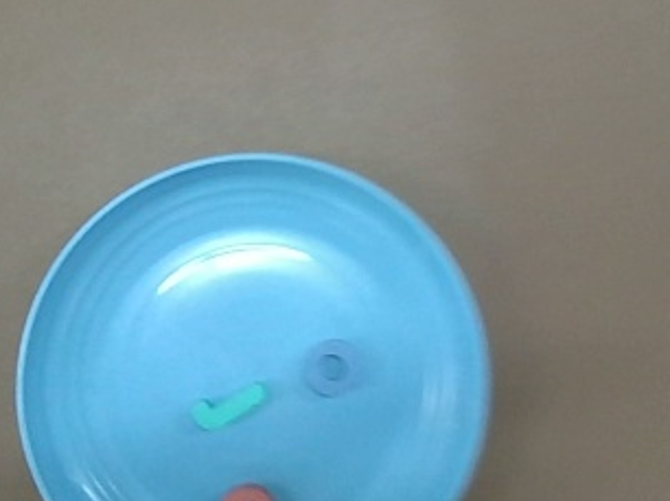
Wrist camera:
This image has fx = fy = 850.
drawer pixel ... Drawer not found
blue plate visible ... Yes
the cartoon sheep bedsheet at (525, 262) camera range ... Not in view
